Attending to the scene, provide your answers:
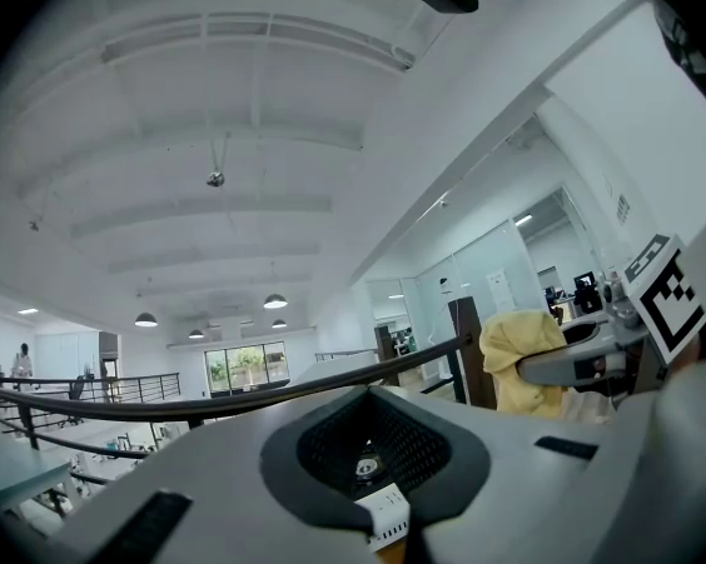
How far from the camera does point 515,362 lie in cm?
15.0

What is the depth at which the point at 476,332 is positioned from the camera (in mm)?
1127

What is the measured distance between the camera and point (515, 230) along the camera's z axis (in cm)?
214.7

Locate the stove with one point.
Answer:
(387, 517)

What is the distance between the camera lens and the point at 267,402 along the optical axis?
631mm

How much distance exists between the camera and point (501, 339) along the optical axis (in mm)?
166

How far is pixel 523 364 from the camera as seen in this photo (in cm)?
14.1

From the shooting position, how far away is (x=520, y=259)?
211.5 cm
